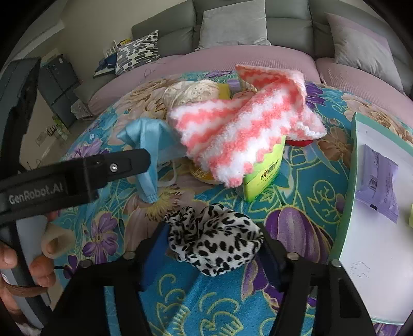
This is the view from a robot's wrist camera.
Could you figure out which of the pink-and-white zigzag cloth at (245,124) and the mask at (147,144) is farther away?
Answer: the mask
In this image, which is closer: the leopard-print scrunchie at (214,242) or the green box at (263,178)?
Answer: the leopard-print scrunchie
Could you tell me how far apart the green box at (263,178) and the pink-and-white zigzag cloth at (245,124) really are? Roughly is fine.
Answer: around 5 cm
Please tell me the depth of point (273,137) as seen from the camera. Roughly is fine.
Answer: around 9 cm
